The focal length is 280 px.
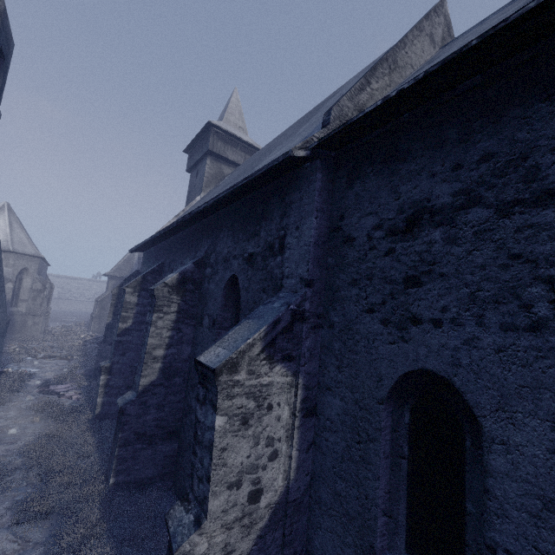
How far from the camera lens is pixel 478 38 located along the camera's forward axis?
2.45 meters

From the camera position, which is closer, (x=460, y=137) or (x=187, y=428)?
(x=460, y=137)

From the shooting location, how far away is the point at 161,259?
11523mm

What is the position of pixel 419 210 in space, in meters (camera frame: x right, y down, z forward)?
(1.66, -0.79, 3.25)

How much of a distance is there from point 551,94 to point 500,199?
3.08ft

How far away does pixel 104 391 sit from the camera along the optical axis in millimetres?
9781

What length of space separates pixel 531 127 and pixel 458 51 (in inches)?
38.2

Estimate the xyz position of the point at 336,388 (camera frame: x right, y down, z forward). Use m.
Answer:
(0.81, 1.53, 3.83)

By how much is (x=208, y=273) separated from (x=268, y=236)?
2.70 m

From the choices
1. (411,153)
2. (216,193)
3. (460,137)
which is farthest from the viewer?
(216,193)

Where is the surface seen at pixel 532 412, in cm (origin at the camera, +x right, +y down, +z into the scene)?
(205, 108, 223)

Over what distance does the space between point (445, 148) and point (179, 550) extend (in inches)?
206

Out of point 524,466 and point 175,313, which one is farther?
point 175,313

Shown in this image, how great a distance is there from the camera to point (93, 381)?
13.5 metres

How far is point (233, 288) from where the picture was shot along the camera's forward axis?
6.48 metres

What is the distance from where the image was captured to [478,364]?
8.43ft

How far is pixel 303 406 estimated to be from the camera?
12.9 ft

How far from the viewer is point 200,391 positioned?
367 centimetres

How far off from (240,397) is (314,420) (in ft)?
4.28

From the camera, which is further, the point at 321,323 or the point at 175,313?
the point at 175,313

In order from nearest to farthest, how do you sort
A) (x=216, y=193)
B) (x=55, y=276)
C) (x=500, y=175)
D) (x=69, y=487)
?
1. (x=500, y=175)
2. (x=69, y=487)
3. (x=216, y=193)
4. (x=55, y=276)

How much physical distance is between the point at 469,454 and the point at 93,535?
6621 millimetres

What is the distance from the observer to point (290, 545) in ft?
12.2
